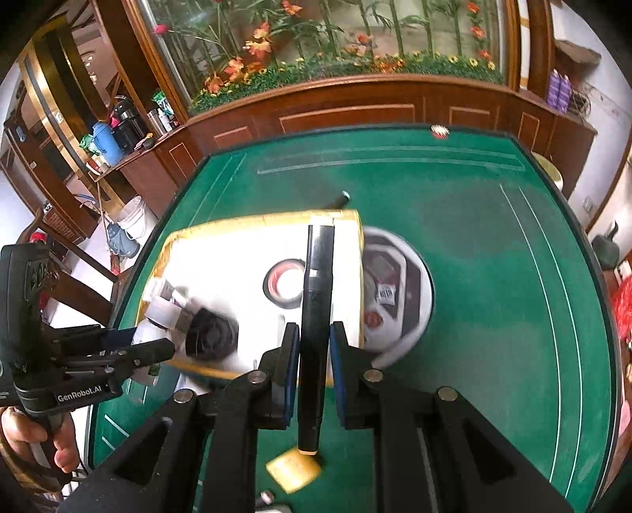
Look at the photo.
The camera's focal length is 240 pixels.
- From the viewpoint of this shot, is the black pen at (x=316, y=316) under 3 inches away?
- nope
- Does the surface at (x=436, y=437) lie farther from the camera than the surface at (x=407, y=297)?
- nope
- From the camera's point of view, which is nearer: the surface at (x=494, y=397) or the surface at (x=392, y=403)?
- the surface at (x=392, y=403)
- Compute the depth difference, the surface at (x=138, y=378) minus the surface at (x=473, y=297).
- around -3.4 inches
